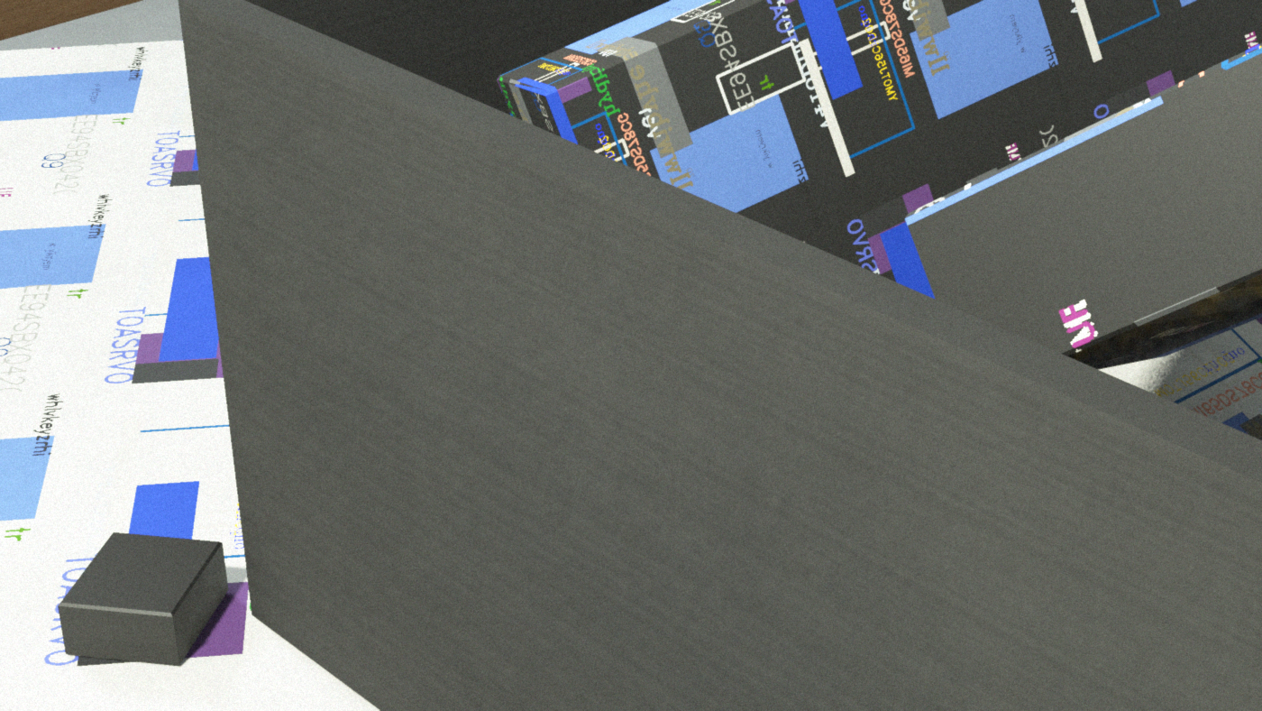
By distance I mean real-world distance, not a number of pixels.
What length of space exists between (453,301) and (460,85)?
0.116 m

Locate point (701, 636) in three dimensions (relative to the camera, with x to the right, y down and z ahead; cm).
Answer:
(1.4, 5.6, 49.4)

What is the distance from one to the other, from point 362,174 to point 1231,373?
207 millimetres

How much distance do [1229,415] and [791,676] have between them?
14.9 centimetres

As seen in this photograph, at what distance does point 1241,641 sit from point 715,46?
0.615 ft

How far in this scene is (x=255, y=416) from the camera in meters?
0.614

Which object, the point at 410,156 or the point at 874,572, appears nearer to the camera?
the point at 874,572

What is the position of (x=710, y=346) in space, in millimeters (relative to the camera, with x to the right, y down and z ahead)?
(15, -2, 460)

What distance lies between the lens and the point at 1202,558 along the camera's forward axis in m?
0.381

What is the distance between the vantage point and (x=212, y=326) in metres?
0.810

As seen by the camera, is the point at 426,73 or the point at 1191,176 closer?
the point at 1191,176

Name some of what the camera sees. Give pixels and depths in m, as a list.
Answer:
- block (143, 598): 0.636 m

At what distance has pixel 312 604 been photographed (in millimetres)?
624

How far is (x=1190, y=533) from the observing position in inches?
15.01

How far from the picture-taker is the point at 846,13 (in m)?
0.521

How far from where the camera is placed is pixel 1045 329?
0.457m

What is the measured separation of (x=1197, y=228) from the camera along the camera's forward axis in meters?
0.438

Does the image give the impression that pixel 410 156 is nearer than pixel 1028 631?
No
